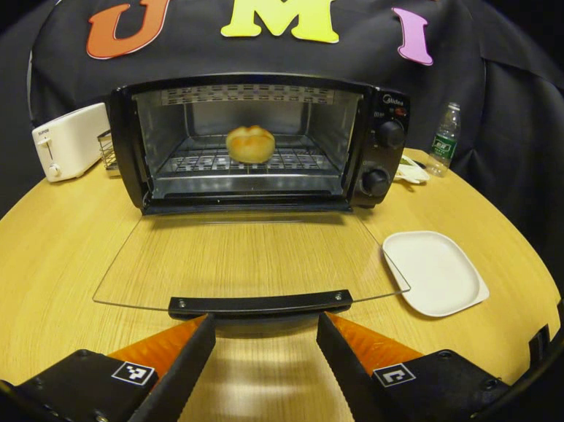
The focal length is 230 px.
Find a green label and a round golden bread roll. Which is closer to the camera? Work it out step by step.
Green label: pixel (445, 140), depth ≈ 37.4 cm
Round golden bread roll: pixel (250, 143), depth ≈ 28.4 cm
Compare the depths: 28.4 < 37.4
Closer: round golden bread roll
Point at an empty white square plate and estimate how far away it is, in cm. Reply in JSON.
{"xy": [435, 272], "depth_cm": 21.1}
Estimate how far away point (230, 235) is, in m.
0.264
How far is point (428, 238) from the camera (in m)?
0.255
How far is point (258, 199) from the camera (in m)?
0.285
